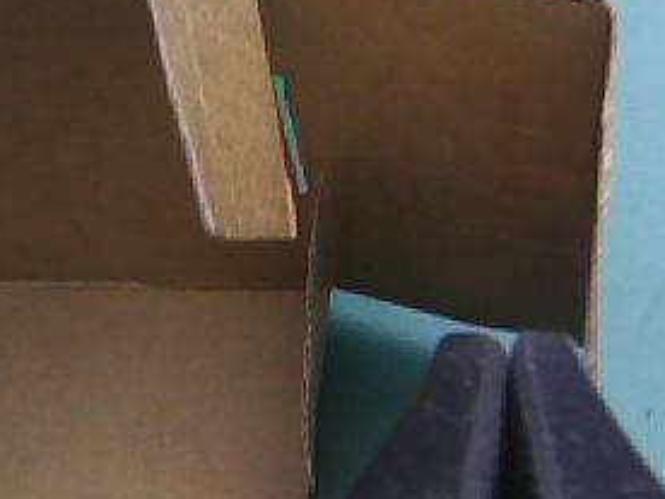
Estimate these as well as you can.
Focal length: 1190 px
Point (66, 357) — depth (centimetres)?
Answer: 47.1 centimetres
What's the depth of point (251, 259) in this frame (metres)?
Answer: 0.462 metres
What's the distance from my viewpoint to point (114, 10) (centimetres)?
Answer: 34.7 centimetres
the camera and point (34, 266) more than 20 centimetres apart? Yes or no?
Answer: yes
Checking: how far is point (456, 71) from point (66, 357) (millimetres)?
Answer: 209 millimetres
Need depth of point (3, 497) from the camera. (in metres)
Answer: 0.445 metres
